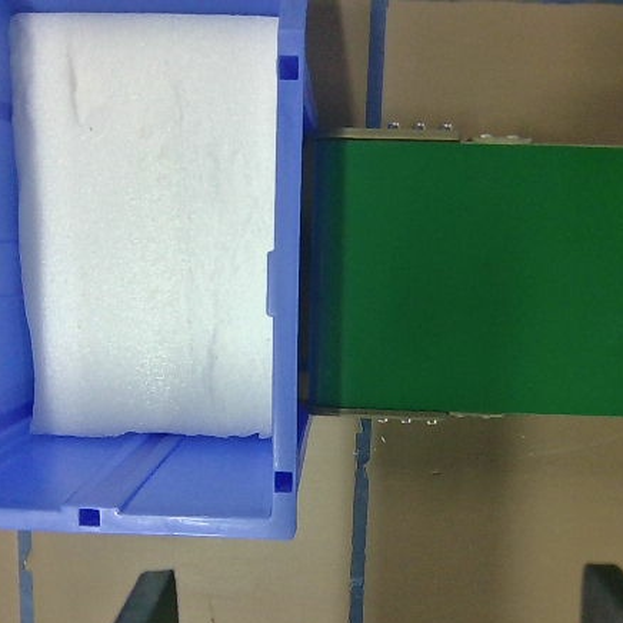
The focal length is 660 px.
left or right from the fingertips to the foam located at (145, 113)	left
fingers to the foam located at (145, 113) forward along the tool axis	25.2 centimeters
